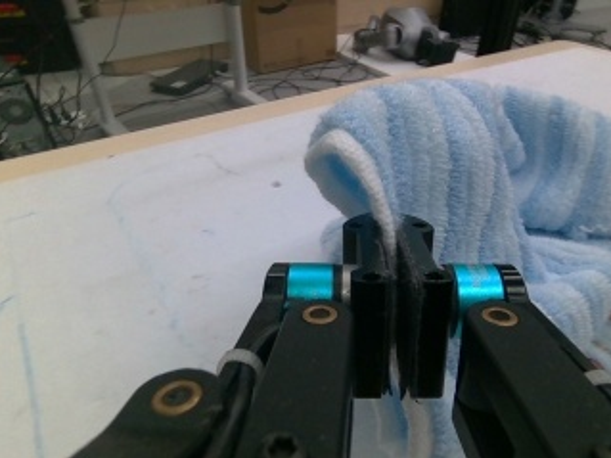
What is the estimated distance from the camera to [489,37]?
1327 mm

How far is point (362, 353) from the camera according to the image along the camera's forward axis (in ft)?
0.26

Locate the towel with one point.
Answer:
[512, 163]

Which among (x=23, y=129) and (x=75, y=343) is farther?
(x=23, y=129)

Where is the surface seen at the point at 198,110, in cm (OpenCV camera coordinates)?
(-48.4, -54.4, 195.4)

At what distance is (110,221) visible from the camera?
245 mm

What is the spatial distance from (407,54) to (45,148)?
186.8cm

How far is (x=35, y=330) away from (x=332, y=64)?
2.48 metres

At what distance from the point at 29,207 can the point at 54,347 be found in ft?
0.38

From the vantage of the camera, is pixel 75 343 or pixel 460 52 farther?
pixel 460 52

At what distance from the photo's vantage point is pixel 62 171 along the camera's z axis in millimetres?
289

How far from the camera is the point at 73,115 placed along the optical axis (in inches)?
72.02

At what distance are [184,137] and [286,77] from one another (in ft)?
6.77

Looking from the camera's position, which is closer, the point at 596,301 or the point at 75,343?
the point at 596,301

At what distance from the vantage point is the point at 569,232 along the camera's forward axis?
0.18 meters

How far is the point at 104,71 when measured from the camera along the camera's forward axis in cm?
225.9

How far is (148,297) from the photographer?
0.649 ft

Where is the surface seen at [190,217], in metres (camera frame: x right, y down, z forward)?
(-0.065, -0.007, 0.246)
